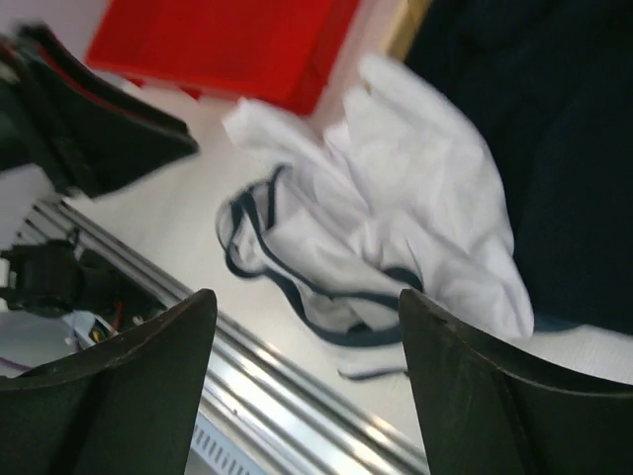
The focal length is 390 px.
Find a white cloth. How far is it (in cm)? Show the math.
Position in the image: (403, 172)
Opposite edges: (337, 125), (402, 369)
Apparent size = √((402 − 337)² + (369 − 125)²) = 253 px
Actual size ≈ 25.3 cm
Depth = focal length × actual size ÷ apparent size = 390 × 25.3 ÷ 253 = 39.0 cm
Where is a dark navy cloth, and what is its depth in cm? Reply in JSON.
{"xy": [537, 71], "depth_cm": 28.2}
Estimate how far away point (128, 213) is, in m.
0.614
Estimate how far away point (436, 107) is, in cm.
31.1
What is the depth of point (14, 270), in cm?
44.1
